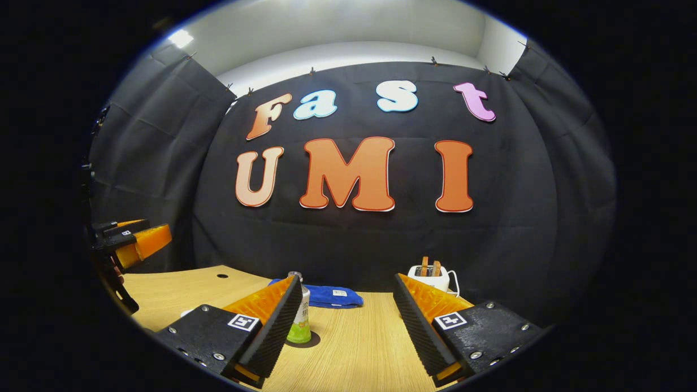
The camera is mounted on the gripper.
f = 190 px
**Question:** How far is the spot at pixel x=446, y=128 from me, looking through this camera?
**Answer:** Roughly 58.4 centimetres.

**Question:** How far is the spot at pixel x=482, y=159 from me, looking through this camera?
**Answer:** Roughly 51.6 centimetres.

**Question:** How far is the spot at pixel x=414, y=179 from me, looking through this camera?
**Answer:** Roughly 57.7 centimetres.

**Question:** How far is the spot at pixel x=334, y=105 from me, looking through this camera?
**Answer:** Roughly 75.6 centimetres.

**Question:** How far is the spot at pixel x=260, y=273 from me, looking through this camera?
**Answer:** Roughly 65.6 centimetres.

